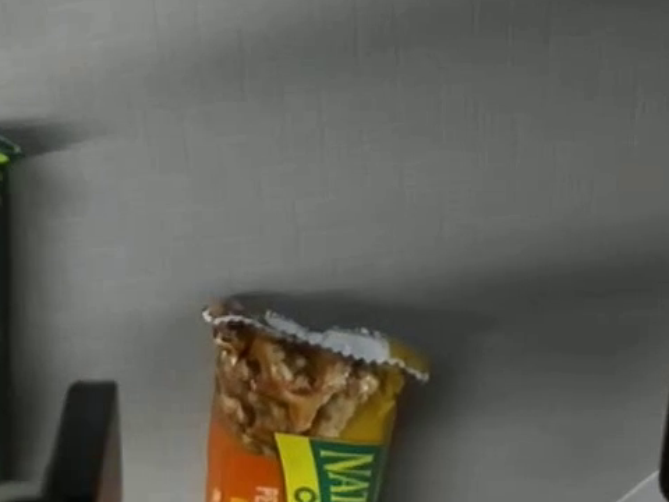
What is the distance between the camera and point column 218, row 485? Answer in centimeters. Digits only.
24.3

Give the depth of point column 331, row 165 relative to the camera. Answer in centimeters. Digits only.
23.0

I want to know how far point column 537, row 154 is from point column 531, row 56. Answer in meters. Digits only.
0.022

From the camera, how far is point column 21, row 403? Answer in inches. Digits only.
9.9

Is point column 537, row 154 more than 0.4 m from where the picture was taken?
No.

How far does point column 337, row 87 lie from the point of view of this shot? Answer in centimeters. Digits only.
22.3

